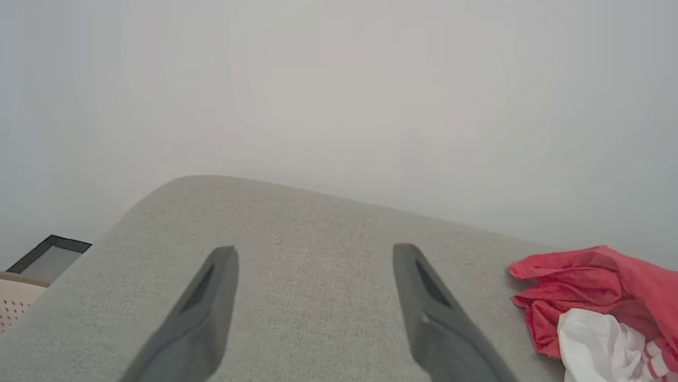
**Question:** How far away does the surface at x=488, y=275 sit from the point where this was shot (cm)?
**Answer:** roughly 40.7cm

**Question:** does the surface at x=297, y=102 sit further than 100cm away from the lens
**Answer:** no

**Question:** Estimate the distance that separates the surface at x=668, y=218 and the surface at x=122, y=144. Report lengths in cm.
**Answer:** roughly 97.2cm

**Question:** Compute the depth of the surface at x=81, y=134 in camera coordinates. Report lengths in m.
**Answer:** roughly 0.657m

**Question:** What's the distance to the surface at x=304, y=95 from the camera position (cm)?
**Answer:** roughly 60.1cm

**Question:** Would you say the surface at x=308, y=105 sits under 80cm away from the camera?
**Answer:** yes

